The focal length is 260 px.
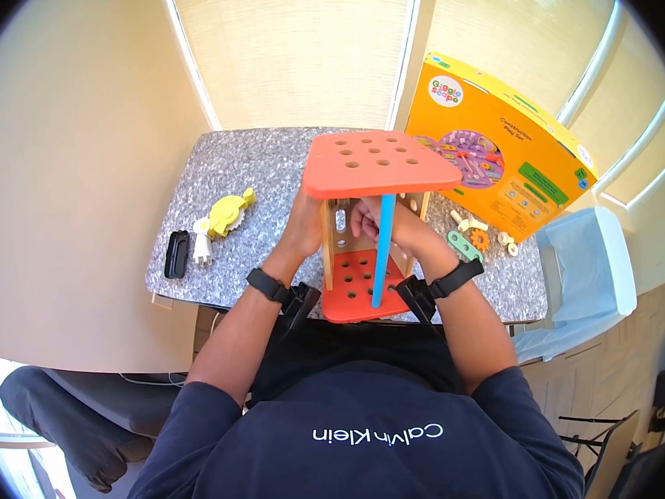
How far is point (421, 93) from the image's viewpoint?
377 millimetres

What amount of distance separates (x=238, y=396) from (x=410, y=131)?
556mm

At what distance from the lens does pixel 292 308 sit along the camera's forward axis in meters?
0.34

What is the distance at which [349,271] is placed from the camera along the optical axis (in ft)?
1.50

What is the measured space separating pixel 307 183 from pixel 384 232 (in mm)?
106

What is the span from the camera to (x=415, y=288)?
0.34 m

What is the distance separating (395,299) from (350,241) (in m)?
0.14

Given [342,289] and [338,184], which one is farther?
[342,289]

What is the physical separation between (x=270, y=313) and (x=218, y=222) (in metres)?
0.26

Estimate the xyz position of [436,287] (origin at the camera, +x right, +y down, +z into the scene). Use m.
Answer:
(0.136, 0.049, 0.310)

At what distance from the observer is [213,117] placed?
950 mm

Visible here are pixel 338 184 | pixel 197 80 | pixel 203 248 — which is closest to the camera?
pixel 338 184

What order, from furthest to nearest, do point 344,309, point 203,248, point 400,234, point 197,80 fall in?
point 197,80, point 203,248, point 344,309, point 400,234

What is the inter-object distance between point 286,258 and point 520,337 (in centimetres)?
115.6

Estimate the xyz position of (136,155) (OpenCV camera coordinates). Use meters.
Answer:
(-0.719, -0.353, 0.686)

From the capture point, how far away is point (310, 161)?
275mm

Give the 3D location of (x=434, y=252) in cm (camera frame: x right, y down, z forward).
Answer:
(12.8, 0.4, 30.4)

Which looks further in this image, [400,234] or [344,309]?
[344,309]

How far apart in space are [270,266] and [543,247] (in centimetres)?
102.7

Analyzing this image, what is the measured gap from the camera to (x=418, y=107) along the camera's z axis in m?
0.41

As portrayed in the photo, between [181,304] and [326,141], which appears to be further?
[181,304]

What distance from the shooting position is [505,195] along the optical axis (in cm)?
44.9

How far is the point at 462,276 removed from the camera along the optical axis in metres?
0.29
